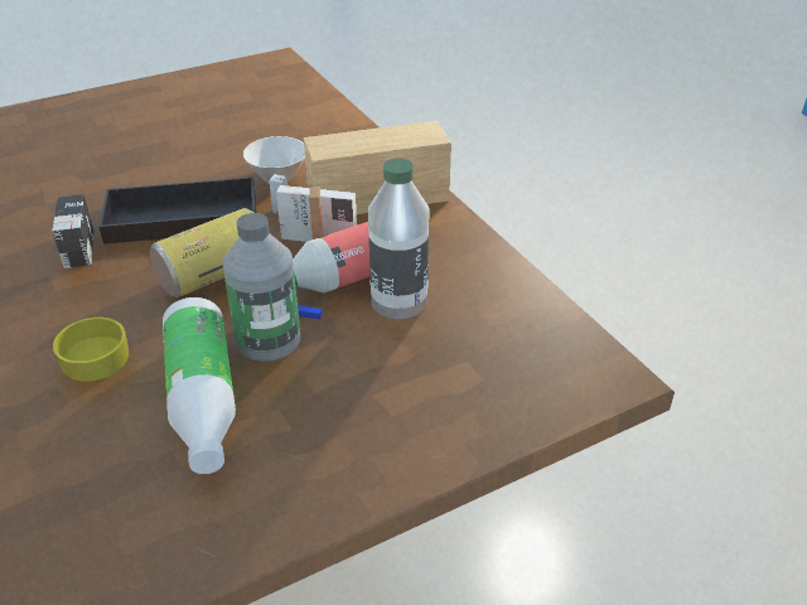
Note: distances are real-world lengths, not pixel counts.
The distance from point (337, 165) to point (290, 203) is 78 millimetres.
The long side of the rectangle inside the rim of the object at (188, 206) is 182 millimetres.
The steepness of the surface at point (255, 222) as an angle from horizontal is 1°.
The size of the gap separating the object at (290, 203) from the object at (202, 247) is 39 millimetres.
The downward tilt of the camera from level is 39°.
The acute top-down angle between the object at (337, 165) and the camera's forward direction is 75°.
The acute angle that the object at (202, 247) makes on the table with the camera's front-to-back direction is 52°.
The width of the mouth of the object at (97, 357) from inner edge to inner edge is 65 millimetres.
